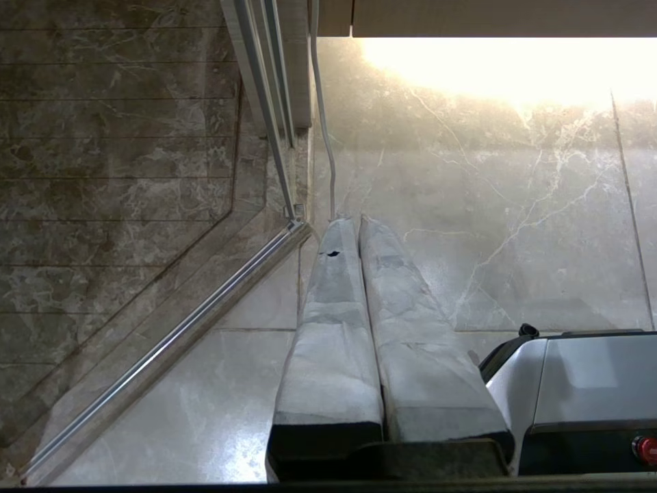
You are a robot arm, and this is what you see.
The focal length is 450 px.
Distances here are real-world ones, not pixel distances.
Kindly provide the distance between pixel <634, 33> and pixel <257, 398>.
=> 73 cm
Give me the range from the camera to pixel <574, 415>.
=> 47 cm
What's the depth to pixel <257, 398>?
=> 70 cm
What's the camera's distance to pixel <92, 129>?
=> 81 cm
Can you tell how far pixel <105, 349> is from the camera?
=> 70 cm
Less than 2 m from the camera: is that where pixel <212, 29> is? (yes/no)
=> yes
